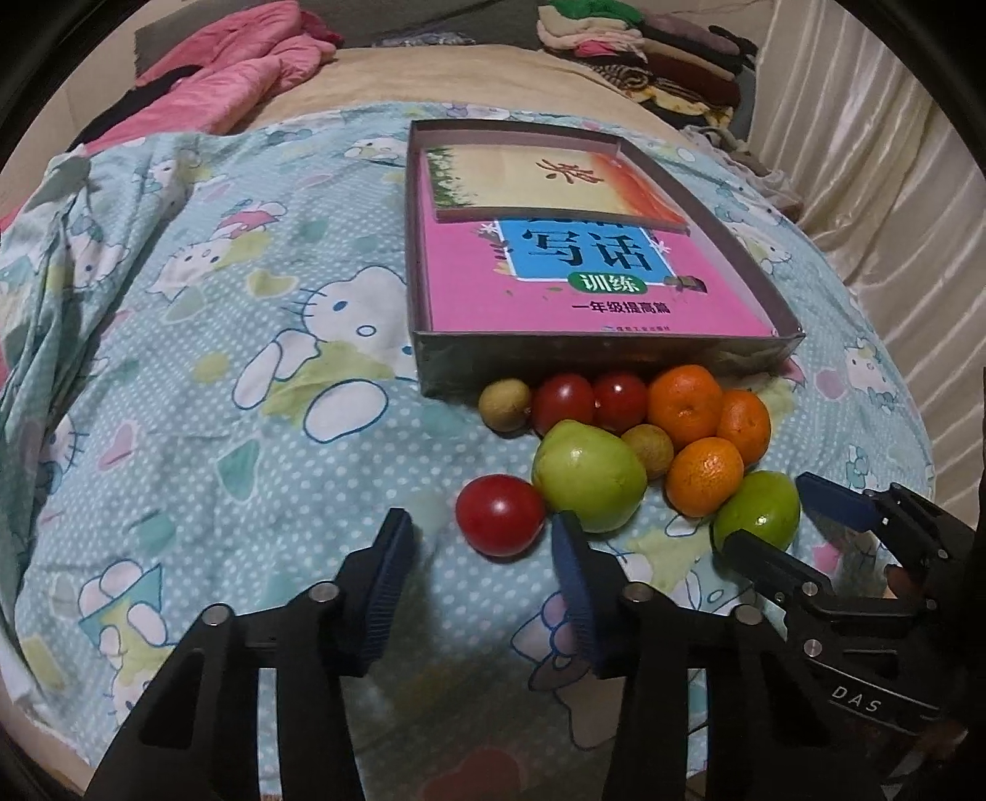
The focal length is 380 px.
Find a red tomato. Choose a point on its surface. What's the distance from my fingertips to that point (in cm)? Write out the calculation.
Where the fingertips would meet: at (484, 520), depth ≈ 13.1 cm
Red tomato: at (498, 510), depth ≈ 12.5 cm
Ahead = object depth - fingertip depth = 12.5 - 13.1 = -0.6 cm
Right of the fingertips ≈ 0.5 cm
Down from the fingertips ≈ -0.5 cm
Straight-line distance = √(ahead² + right² + down²) = √((-0.6)² + 0.5² + (-0.5)²) = 0.9 cm
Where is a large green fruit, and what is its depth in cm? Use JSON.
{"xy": [583, 471], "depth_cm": 12.7}
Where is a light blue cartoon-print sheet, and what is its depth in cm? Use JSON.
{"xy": [217, 421], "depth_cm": 14.4}
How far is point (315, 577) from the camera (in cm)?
11.4
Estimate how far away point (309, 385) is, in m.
0.147
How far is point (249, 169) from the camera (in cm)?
26.2
